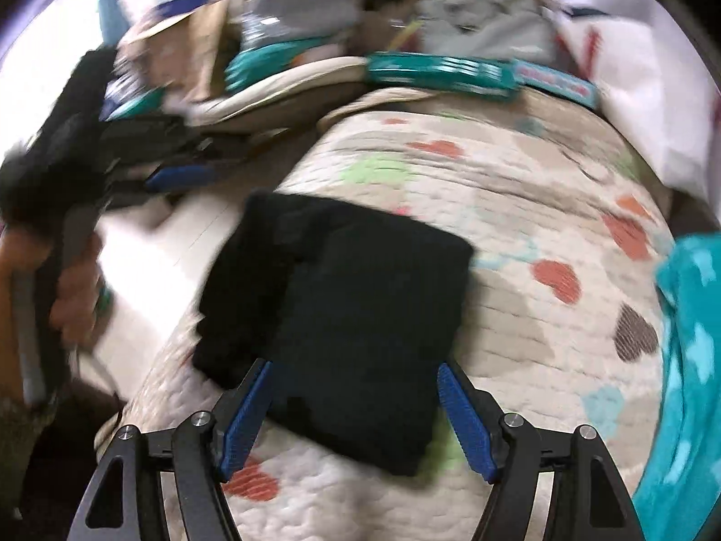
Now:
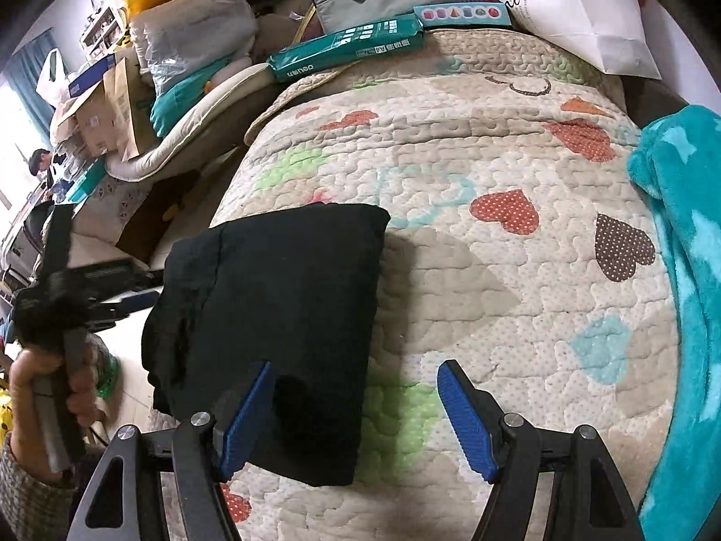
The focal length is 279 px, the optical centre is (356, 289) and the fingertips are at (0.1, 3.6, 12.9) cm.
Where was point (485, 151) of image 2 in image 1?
[550, 221]
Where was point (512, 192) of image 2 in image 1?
[564, 264]
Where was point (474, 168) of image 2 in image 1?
[539, 233]
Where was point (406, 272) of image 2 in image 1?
[472, 305]
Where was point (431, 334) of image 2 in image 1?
[485, 363]
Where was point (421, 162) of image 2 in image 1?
[497, 212]
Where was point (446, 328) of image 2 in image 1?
[497, 361]
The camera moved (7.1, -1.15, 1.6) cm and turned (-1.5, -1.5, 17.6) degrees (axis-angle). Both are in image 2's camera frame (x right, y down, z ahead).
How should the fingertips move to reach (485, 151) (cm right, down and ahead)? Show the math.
Same point in image 1: (550, 221)
Lens distortion: too large to triangulate
Depth by eye ≈ 25.8 cm
Right of the camera ≈ 14.3 cm
Down from the camera ≈ -15.2 cm
Offset = (right, down, depth) − fingertips = (14.3, -15.2, 25.8) − (0.1, 3.6, 12.9) = (14.2, -18.8, 12.9) cm
Would closing now pinch that exact spot? no
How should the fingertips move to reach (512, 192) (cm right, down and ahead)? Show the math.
Same point in image 1: (564, 264)
Lens distortion: too large to triangulate
Depth by eye ≈ 22.4 cm
Right of the camera ≈ 14.9 cm
Down from the camera ≈ -9.2 cm
Offset = (right, down, depth) − fingertips = (14.9, -9.2, 22.4) − (0.1, 3.6, 12.9) = (14.8, -12.8, 9.5) cm
Would closing now pinch that exact spot? no
